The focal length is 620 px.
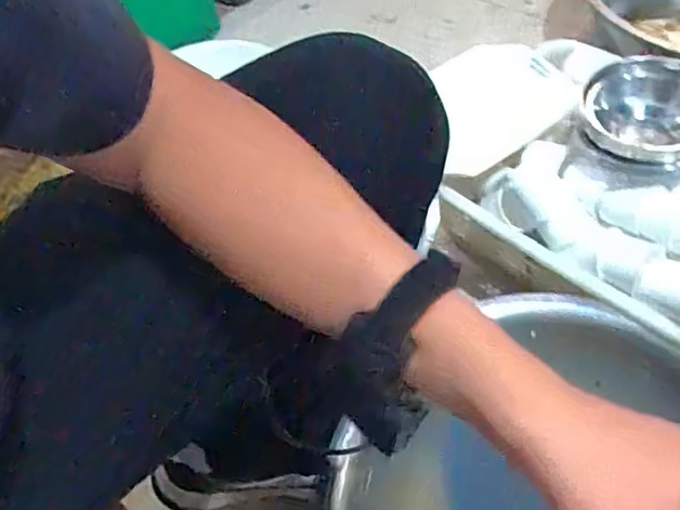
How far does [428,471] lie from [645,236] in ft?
1.22

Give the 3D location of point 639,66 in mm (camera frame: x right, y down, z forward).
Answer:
(395, -248, 776)

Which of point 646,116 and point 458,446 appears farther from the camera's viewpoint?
point 646,116

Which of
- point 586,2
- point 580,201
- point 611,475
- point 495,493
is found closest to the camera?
point 611,475

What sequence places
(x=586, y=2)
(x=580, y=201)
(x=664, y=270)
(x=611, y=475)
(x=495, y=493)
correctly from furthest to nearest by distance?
1. (x=586, y=2)
2. (x=580, y=201)
3. (x=664, y=270)
4. (x=495, y=493)
5. (x=611, y=475)

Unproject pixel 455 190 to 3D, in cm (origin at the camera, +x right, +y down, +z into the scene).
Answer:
(15.9, -8.8, 83.3)

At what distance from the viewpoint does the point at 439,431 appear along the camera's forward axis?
0.63 meters

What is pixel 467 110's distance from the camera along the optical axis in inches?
40.33

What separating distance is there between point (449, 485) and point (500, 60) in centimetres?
60.9

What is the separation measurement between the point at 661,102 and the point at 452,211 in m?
0.31

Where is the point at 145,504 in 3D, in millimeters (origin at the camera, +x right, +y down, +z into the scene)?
(-235, 306, 816)

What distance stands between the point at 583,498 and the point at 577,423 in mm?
33

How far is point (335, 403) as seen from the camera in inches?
21.10

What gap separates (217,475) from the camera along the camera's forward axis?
2.250 ft

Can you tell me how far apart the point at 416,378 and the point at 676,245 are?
51.4cm

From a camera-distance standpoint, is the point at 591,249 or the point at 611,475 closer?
the point at 611,475

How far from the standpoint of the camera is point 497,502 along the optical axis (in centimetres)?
60.9

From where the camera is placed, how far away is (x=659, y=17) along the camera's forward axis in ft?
4.24

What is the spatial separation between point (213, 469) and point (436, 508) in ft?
0.77

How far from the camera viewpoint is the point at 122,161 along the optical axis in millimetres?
324

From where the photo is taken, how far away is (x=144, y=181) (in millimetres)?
326

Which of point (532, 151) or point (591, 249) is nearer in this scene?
point (591, 249)

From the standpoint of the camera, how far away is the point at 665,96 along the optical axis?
2.511 ft
